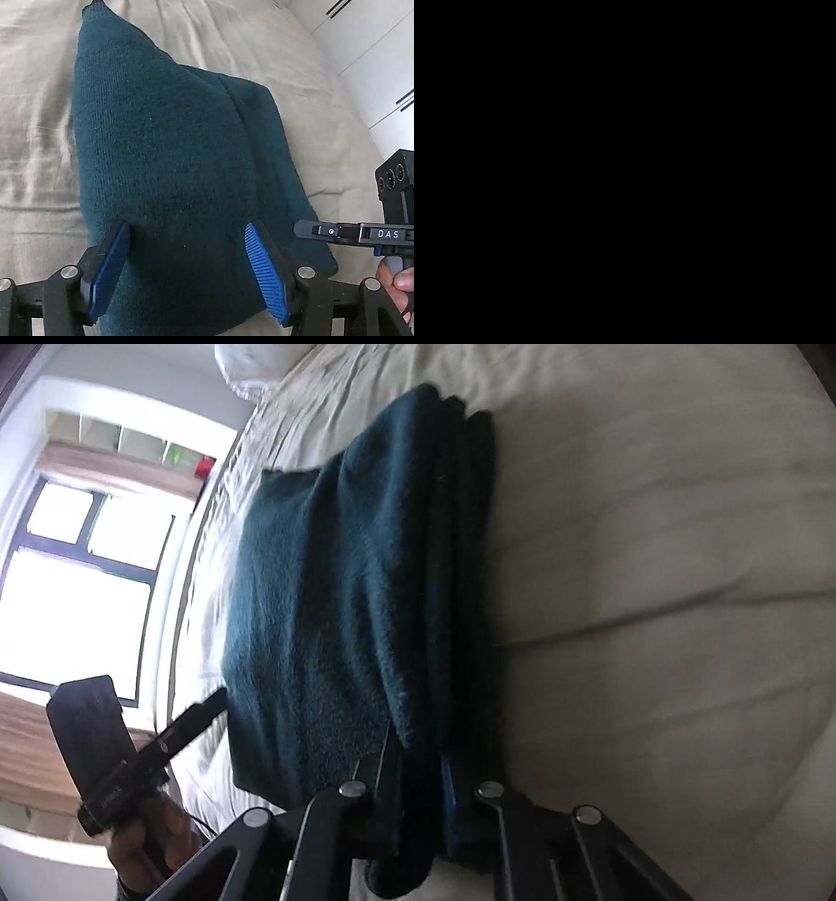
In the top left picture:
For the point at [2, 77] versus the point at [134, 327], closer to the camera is the point at [134, 327].
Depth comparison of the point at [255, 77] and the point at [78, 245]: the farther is the point at [255, 77].
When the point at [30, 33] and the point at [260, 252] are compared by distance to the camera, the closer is the point at [260, 252].
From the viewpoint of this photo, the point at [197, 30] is 16 in away.
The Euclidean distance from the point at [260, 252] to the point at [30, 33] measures 13 in.
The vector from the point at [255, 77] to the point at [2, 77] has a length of 16 in.
